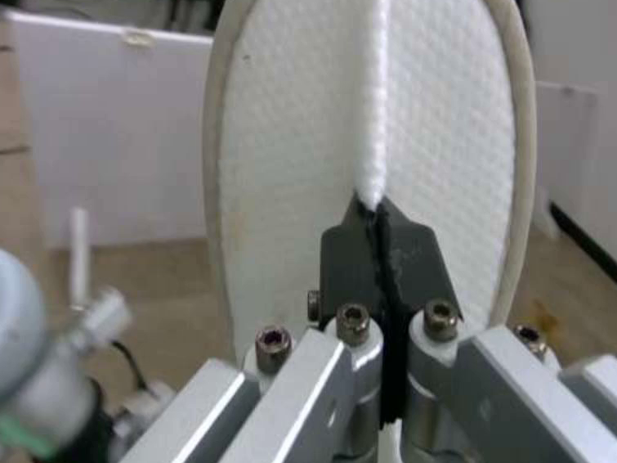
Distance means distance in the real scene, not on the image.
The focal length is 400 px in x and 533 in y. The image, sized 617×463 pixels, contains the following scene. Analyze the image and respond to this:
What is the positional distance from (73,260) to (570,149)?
1740mm

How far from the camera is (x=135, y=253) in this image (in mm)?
1036

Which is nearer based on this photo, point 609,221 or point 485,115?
point 485,115

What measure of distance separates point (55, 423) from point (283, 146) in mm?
370

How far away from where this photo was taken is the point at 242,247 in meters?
0.16

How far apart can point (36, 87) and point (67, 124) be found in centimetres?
7.2

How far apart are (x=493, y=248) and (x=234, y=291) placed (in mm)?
100

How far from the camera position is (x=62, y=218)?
0.93 m

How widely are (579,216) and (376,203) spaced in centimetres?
180.5

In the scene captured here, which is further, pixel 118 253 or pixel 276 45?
pixel 118 253

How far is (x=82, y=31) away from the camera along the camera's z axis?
0.79 m

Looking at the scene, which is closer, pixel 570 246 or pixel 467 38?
pixel 467 38

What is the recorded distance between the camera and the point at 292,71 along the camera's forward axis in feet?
0.45

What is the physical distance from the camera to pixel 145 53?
0.83m

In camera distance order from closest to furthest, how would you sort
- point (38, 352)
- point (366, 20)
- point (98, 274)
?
point (366, 20), point (38, 352), point (98, 274)

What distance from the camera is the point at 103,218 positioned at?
96.4 cm

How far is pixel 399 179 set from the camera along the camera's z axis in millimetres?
133

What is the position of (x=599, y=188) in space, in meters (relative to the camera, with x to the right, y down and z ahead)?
(1.147, -0.127, 1.495)

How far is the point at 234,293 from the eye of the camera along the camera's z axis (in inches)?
6.40

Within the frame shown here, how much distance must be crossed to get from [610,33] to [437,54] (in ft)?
5.98

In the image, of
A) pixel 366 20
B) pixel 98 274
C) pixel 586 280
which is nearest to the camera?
pixel 366 20

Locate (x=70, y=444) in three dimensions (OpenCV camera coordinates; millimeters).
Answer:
(-228, 154, 402)

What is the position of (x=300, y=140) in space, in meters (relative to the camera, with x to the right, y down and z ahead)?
(-0.003, -0.024, 0.140)
